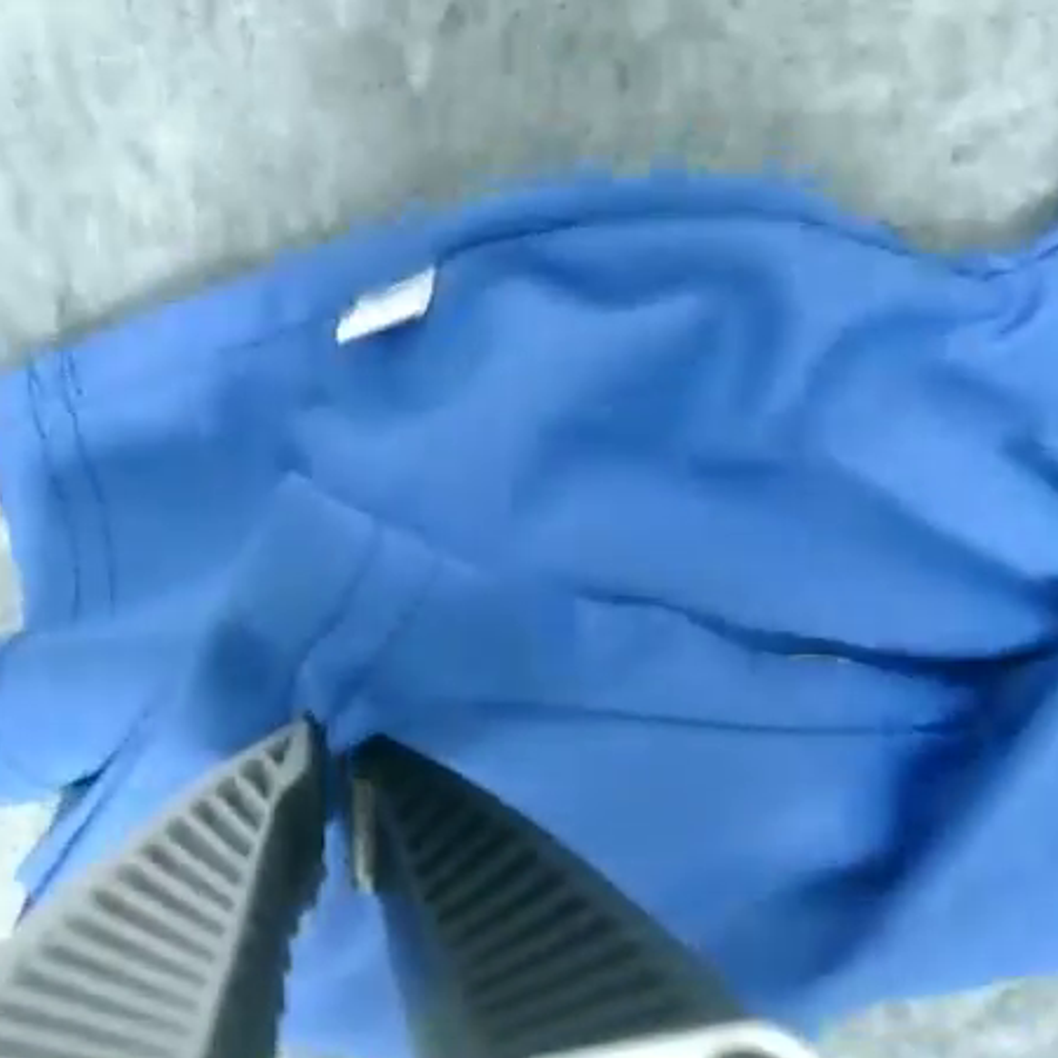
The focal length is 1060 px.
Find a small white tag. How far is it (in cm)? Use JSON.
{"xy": [390, 306], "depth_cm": 16.6}
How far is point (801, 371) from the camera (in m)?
0.160
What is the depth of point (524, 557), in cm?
16.4
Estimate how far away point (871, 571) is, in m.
0.163
